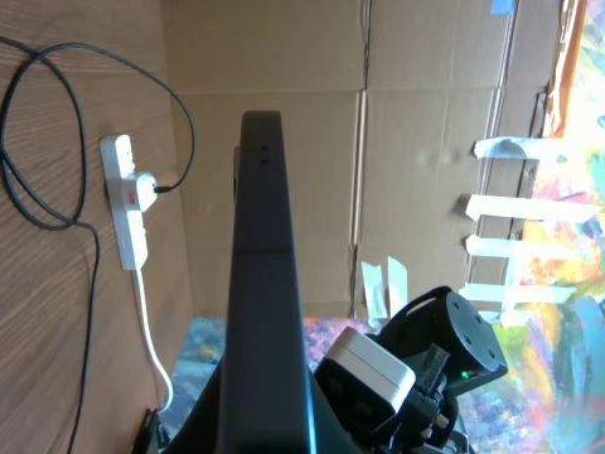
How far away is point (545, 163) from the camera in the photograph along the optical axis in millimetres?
1020

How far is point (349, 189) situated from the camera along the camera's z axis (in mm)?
1020

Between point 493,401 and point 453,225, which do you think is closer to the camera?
point 453,225

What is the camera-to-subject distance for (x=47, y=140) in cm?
42.1

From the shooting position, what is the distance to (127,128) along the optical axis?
0.66 metres

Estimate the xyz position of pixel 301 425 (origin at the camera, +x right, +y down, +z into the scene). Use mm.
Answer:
(0, 29, 60)

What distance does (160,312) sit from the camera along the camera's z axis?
80.7 centimetres

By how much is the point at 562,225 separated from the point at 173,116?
1.00m

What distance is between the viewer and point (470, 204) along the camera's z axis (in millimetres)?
1048

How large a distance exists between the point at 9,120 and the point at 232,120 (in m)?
0.61

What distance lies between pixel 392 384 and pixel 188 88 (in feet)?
2.85

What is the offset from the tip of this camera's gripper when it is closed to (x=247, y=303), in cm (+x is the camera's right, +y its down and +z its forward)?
(-0.2, -2.0, -1.8)

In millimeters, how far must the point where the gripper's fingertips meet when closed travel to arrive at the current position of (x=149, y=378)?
733

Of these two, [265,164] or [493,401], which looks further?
[493,401]

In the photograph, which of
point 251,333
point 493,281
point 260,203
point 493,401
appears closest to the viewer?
point 251,333

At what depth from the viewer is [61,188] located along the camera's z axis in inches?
17.53

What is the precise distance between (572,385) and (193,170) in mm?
1261

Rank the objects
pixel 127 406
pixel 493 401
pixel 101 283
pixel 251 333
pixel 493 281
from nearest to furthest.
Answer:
pixel 251 333 < pixel 101 283 < pixel 127 406 < pixel 493 281 < pixel 493 401

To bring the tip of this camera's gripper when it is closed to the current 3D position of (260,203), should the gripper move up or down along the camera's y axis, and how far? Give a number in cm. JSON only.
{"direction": "up", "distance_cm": 3.9}

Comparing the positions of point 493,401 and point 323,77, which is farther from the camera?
point 493,401

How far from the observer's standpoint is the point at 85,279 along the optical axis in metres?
0.50

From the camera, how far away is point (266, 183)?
10.5 cm

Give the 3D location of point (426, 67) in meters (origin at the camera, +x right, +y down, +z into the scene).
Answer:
(0.272, -0.352, 0.927)

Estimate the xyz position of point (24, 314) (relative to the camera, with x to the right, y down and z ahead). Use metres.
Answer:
(-0.271, 0.085, 0.376)

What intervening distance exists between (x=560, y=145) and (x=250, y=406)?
1142 mm

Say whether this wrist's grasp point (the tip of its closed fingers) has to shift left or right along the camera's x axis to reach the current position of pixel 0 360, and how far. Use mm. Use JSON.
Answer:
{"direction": "left", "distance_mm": 259}

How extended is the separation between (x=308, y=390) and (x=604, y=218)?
126.5 cm
